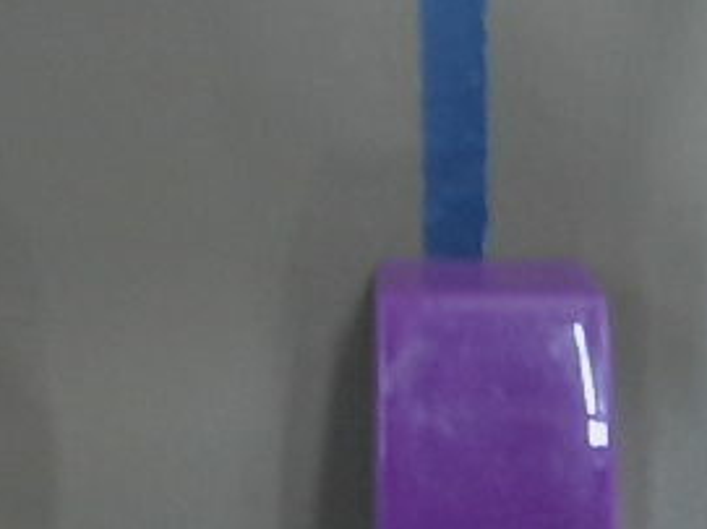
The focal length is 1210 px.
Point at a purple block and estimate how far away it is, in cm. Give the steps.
Position in the image: (496, 475)
Opposite edges: (376, 501), (614, 501)
Size in the image = 614 - 376 = 238 px
True size ≈ 3.0 cm
Depth = focal length * true size / size in the image = 1210 * 3.0 / 238 = 15.3 cm
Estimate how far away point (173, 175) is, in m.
0.178
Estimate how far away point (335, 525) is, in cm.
18.5
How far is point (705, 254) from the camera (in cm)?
18.0
